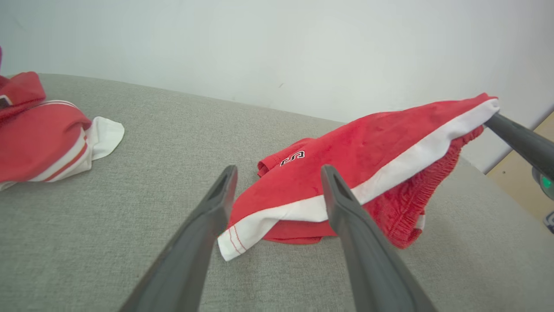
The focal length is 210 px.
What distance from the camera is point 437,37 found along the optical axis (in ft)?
1.91

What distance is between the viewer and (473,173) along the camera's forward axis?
0.50 m

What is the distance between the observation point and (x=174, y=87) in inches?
21.14

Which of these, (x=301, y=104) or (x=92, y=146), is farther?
(x=301, y=104)

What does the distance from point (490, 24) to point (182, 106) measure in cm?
89.7

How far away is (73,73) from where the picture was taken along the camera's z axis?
1.549ft

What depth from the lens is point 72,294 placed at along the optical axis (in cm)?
12.8

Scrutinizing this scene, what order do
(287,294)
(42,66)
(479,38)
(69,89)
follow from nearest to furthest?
(287,294) → (69,89) → (42,66) → (479,38)

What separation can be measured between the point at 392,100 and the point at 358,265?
29.58 inches

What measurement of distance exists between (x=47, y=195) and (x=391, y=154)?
28.8 cm

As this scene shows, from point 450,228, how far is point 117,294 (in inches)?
15.15

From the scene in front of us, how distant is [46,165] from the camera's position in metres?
0.16

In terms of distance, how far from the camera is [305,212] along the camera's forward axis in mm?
172

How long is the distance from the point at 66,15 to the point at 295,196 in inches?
23.23

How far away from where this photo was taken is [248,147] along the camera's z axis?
28.5cm

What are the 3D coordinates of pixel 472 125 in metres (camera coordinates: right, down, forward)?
(0.155, -0.019, 0.156)

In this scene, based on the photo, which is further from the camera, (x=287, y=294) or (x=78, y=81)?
(x=78, y=81)

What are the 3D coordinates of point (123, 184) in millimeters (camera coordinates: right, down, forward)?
(-137, 32, 192)

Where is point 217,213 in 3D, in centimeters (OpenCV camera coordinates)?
(-2.1, 2.4, 7.8)

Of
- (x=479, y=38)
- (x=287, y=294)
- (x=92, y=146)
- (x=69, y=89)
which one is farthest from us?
(x=479, y=38)

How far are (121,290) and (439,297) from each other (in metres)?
0.29

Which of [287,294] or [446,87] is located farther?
[446,87]

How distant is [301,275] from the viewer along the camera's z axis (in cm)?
17.8
